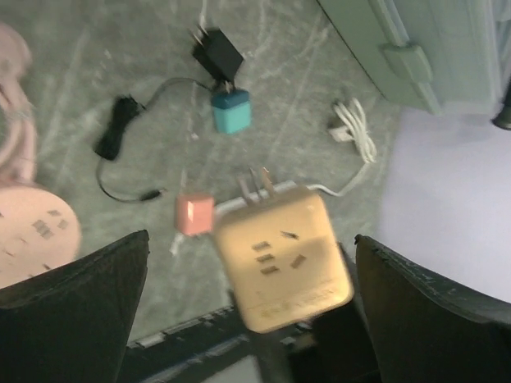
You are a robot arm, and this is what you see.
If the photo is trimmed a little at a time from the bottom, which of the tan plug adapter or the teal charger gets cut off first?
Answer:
the tan plug adapter
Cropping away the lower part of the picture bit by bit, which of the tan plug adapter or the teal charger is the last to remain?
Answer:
the teal charger
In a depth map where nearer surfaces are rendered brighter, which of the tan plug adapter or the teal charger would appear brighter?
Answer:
the tan plug adapter
